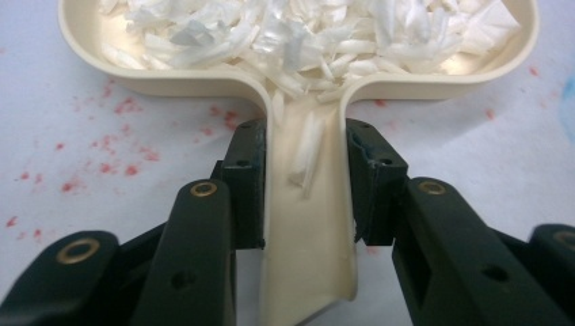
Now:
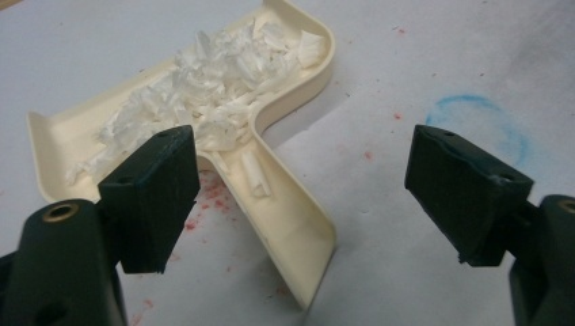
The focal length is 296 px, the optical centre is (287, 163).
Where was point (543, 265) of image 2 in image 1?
on the gripper
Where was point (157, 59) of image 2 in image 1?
out of view
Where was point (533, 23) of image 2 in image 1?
out of view
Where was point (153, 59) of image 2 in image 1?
out of view
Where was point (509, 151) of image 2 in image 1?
out of view
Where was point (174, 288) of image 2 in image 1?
hidden
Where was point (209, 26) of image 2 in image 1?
out of view
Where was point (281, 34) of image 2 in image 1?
out of view
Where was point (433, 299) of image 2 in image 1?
hidden
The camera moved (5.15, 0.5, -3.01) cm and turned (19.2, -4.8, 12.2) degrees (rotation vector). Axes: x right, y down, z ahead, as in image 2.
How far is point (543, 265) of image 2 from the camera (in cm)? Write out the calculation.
Match in image 1: it moves with the camera, so can't triangulate
Estimated depth ~ 6.1 cm
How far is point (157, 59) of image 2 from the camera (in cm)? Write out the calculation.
Match in image 1: out of view, so can't triangulate
Estimated depth ~ 21.4 cm
